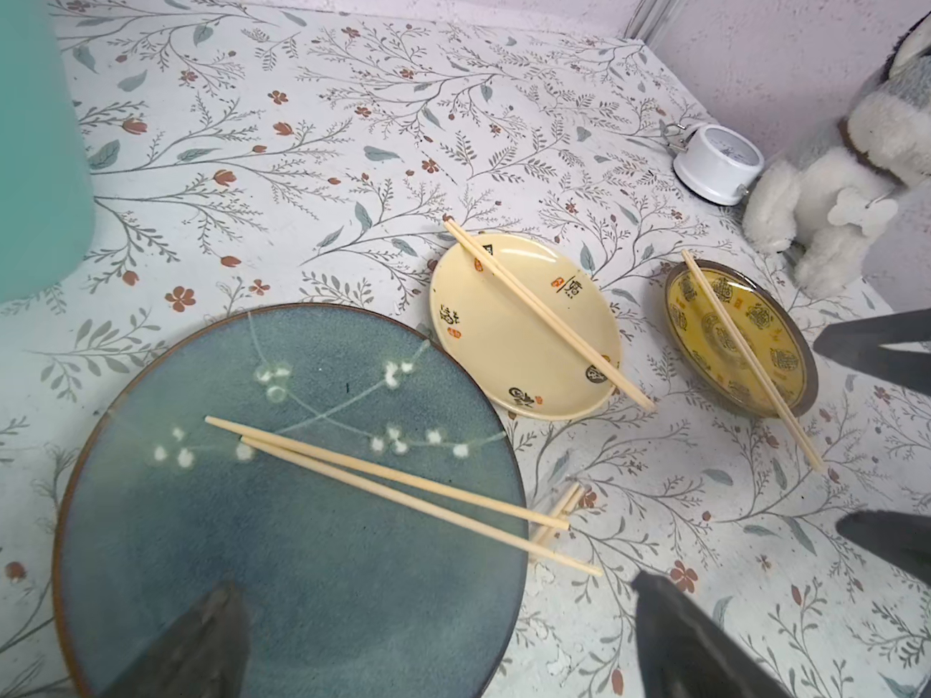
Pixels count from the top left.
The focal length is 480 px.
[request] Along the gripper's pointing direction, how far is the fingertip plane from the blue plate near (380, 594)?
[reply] Looks like 3.5 inches.
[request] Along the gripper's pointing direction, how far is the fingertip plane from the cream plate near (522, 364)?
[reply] Looks like 8.9 inches.
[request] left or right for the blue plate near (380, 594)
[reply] Hmm, left.
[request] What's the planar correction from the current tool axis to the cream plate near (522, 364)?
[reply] The gripper should go 1.9 inches to the right and 3.3 inches down.
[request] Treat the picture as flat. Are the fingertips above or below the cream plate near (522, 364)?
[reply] In the picture, the fingertips are below the cream plate near (522, 364).
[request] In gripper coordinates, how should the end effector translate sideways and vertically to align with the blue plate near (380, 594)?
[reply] In the gripper's frame, pointing the fingers straight at the blue plate near (380, 594) calls for a shift of 1.4 inches to the left and 4.8 inches down.
